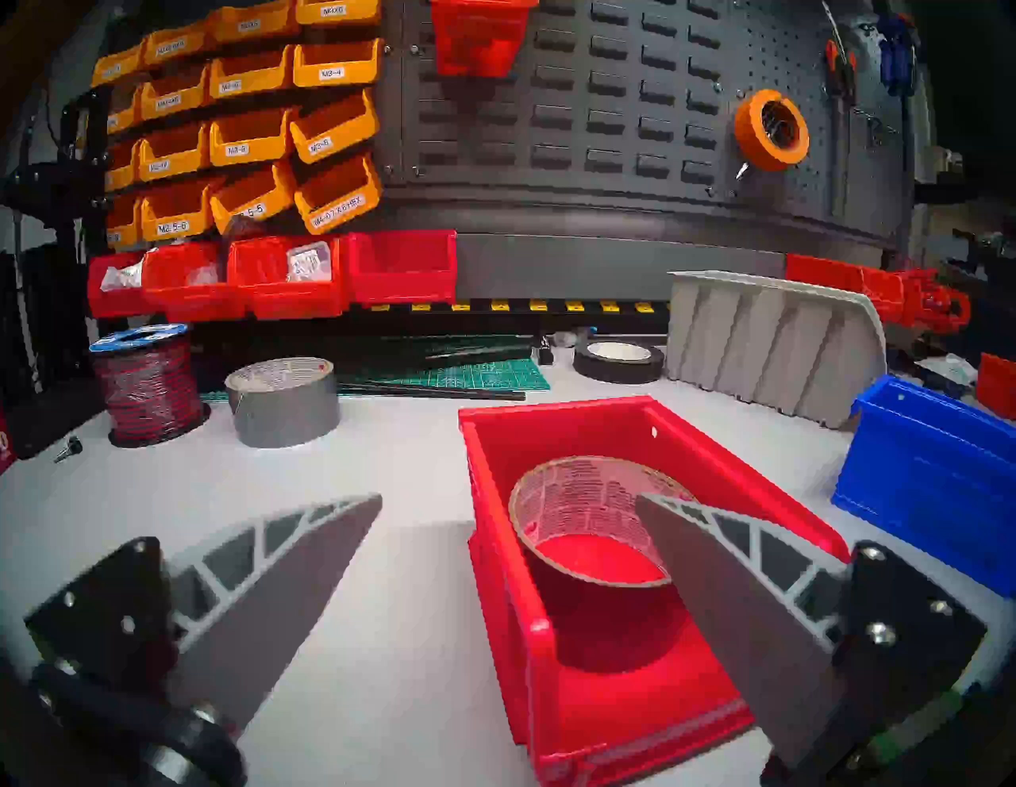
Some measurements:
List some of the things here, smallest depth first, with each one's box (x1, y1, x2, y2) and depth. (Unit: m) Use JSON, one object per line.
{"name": "red plastic bin", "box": [459, 396, 849, 787], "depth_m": 0.133}
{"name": "red wire spool", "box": [90, 324, 210, 447], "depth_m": 0.271}
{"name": "gray duct tape roll", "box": [226, 357, 339, 448], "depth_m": 0.282}
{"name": "red plastic bin", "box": [431, 0, 538, 77], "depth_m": 0.315}
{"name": "red plastic bin", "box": [142, 242, 246, 322], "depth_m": 0.327}
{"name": "red plastic bin", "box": [228, 236, 350, 319], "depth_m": 0.348}
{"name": "orange plastic bin", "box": [141, 178, 224, 242], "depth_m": 0.400}
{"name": "orange plastic bin", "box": [210, 108, 295, 167], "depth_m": 0.411}
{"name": "orange plastic bin", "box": [211, 159, 296, 234], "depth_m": 0.438}
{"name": "black tape roll", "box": [573, 339, 664, 384], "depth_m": 0.442}
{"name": "orange plastic bin", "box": [294, 154, 381, 235], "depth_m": 0.455}
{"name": "green cutting mat", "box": [200, 359, 550, 402], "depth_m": 0.460}
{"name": "red plastic bin", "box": [786, 254, 904, 322], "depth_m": 0.472}
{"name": "orange tape roll", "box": [735, 89, 810, 171], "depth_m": 0.472}
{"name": "red plastic bin", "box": [333, 230, 457, 304], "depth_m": 0.480}

